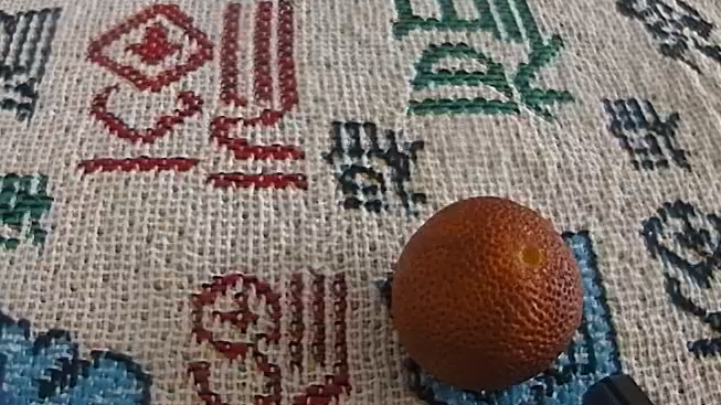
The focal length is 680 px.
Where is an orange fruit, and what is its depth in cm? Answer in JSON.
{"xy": [486, 287], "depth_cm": 9.7}
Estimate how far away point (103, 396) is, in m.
0.113
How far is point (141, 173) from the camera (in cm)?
14.1
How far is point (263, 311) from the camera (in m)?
0.123
